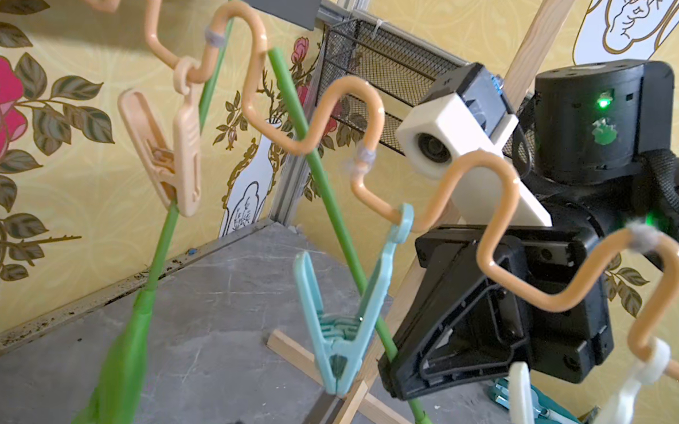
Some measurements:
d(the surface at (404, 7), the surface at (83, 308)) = 65 cm
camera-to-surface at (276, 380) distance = 48 cm
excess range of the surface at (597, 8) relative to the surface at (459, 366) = 40 cm
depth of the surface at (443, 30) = 67 cm
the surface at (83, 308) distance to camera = 48 cm
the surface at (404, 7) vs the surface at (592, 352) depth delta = 52 cm
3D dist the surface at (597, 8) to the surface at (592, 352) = 60 cm
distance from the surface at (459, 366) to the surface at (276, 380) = 36 cm
